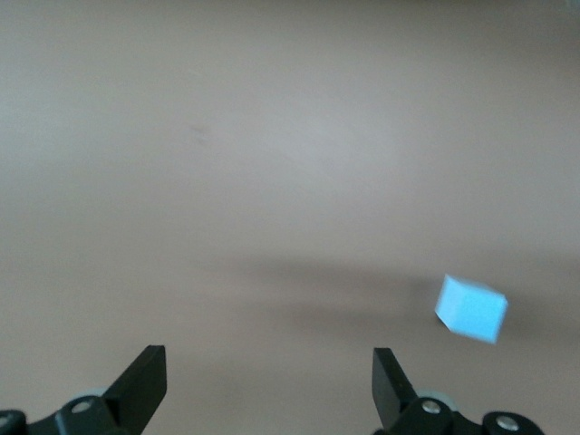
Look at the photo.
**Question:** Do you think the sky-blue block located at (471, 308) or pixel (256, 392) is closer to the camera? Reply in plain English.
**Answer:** Comparing how far the sky-blue block located at (471, 308) and pixel (256, 392) are from the camera, the nearer is the sky-blue block located at (471, 308).

